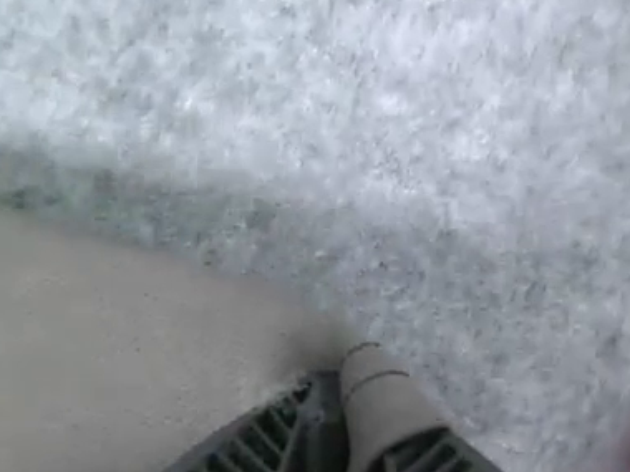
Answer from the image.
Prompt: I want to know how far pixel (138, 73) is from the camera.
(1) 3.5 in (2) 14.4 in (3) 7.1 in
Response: 3

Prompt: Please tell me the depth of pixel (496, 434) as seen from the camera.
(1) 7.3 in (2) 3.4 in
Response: 1

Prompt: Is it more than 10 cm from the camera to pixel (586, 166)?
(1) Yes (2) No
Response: 1

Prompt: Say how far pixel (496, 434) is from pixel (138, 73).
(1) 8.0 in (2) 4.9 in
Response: 2

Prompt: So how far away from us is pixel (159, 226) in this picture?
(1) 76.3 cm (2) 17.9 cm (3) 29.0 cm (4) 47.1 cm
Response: 2

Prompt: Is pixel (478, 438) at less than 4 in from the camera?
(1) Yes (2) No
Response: 2

